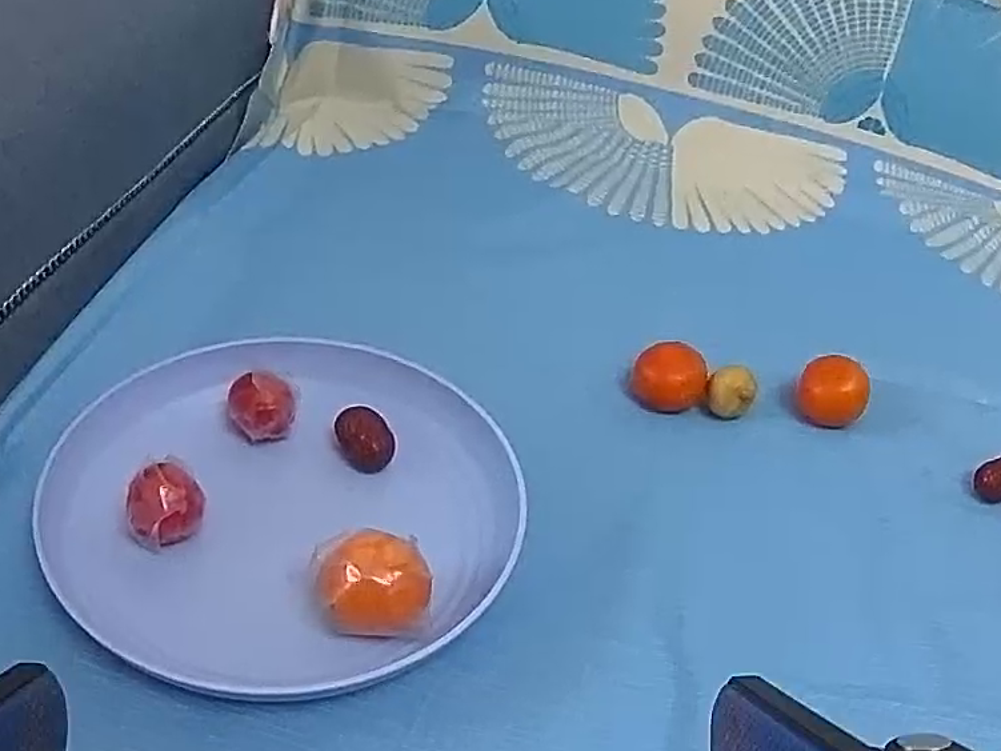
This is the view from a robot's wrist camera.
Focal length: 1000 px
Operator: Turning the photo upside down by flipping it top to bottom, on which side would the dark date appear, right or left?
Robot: right
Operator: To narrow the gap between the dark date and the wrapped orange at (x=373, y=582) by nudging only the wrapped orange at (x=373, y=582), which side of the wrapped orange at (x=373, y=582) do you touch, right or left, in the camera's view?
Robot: left
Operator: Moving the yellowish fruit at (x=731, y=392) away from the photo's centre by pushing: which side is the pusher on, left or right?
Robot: left
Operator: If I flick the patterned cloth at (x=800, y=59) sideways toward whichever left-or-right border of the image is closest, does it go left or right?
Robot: right
